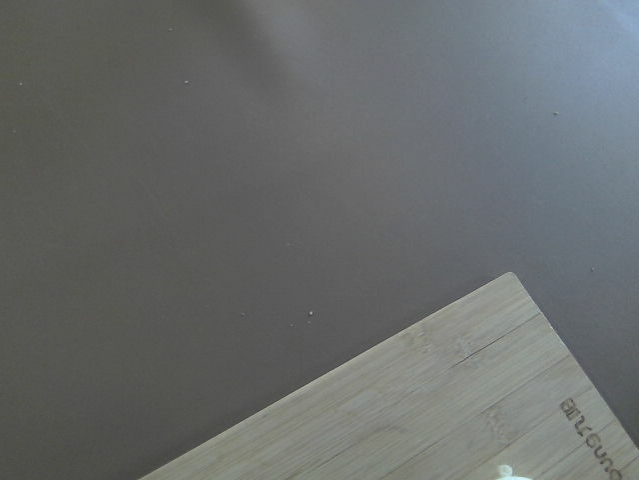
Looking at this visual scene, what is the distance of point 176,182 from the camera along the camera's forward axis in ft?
1.11

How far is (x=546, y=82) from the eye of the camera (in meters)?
0.42

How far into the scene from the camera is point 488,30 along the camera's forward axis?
43.8 centimetres

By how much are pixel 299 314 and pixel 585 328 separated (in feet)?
0.67

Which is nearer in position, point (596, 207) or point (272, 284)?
point (272, 284)

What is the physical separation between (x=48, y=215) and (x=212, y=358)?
15.1 cm

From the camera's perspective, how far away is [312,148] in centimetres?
36.3

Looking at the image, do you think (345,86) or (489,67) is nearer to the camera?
(345,86)

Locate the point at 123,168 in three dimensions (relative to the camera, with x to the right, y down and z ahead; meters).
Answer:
(-0.143, -0.054, 0.337)

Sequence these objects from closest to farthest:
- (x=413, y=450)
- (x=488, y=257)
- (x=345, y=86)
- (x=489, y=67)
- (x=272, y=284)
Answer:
1. (x=413, y=450)
2. (x=272, y=284)
3. (x=488, y=257)
4. (x=345, y=86)
5. (x=489, y=67)

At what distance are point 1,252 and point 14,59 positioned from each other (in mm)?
166

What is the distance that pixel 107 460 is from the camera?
26.3 cm

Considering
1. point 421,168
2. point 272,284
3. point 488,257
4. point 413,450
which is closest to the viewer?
point 413,450

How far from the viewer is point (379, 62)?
406mm

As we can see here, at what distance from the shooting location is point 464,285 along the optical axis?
1.085 feet

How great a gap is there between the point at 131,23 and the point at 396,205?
0.893 ft

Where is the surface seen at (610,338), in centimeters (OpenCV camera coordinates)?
(20.5, 6.8, 32.7)

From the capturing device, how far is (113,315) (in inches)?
11.64

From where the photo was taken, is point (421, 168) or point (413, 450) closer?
point (413, 450)

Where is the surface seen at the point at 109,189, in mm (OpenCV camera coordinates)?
(-150, -38, 330)

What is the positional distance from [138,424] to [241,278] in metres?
0.11

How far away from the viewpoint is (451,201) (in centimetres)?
35.7

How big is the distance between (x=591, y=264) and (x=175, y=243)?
306mm
